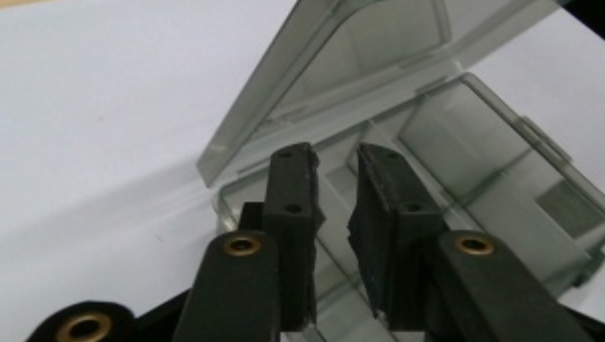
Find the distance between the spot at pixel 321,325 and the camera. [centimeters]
21.1 cm.
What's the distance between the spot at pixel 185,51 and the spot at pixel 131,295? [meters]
0.170 m.
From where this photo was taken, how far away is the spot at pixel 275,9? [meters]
0.347 m.
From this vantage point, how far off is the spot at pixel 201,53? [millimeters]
300 mm.
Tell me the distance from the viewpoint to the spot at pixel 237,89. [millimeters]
289 mm.
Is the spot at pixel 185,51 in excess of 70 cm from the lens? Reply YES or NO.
NO.
